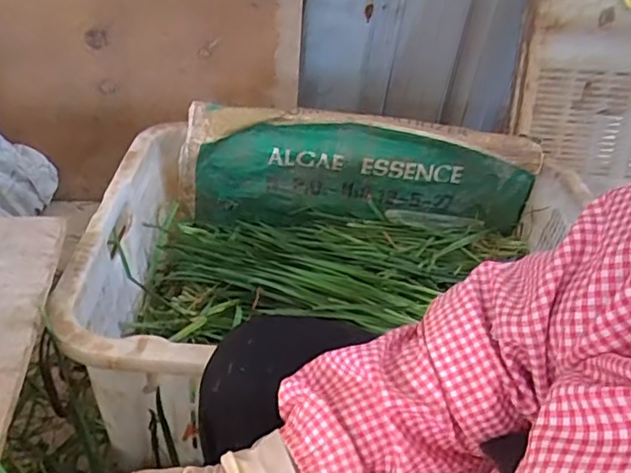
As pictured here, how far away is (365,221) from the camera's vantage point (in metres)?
0.956

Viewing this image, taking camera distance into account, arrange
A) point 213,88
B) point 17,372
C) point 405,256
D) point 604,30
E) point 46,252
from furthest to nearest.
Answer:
point 213,88
point 405,256
point 604,30
point 46,252
point 17,372

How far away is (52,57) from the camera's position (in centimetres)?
116.1

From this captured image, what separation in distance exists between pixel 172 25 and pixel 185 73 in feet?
0.311

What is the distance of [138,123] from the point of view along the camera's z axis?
49.75 inches

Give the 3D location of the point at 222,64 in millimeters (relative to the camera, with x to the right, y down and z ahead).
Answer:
(-193, -356, 1197)

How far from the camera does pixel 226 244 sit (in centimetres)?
88.1

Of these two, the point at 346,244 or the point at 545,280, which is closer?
the point at 545,280

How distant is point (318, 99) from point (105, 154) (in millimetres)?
527

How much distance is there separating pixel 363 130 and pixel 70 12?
0.662 metres

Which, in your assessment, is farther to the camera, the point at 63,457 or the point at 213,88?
the point at 213,88

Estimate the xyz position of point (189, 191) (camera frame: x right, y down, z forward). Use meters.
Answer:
(-0.199, -0.071, 0.913)

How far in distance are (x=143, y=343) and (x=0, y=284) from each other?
5.93 inches

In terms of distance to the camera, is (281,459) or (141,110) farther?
(141,110)

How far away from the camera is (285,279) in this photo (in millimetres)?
811

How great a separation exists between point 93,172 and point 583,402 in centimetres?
124.4

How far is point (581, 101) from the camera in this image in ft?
2.778

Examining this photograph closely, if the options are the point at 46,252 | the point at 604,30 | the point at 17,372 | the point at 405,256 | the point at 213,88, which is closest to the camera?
the point at 17,372

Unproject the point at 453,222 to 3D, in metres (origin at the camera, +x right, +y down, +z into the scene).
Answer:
(0.232, -0.024, 0.956)

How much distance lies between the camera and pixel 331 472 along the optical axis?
1.058ft

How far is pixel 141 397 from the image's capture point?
0.596 metres

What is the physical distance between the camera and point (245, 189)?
3.054 ft

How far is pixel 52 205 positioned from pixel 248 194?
0.580 meters
